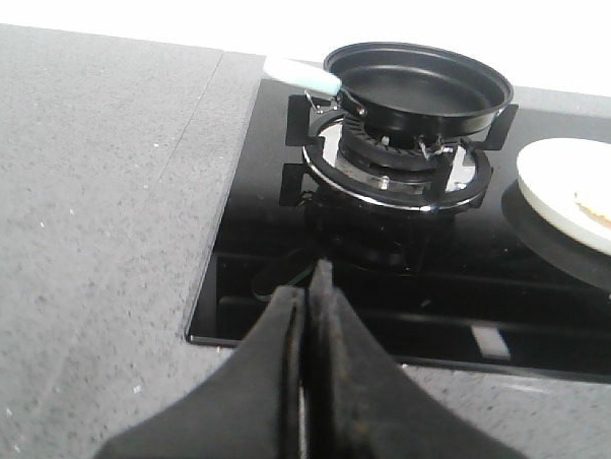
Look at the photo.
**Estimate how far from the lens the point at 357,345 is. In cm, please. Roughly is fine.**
9cm or so.

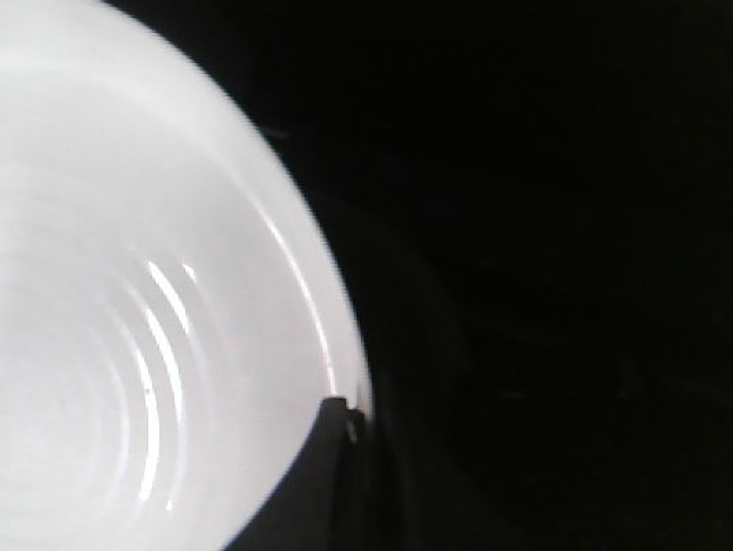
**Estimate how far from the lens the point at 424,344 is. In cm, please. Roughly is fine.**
17cm or so.

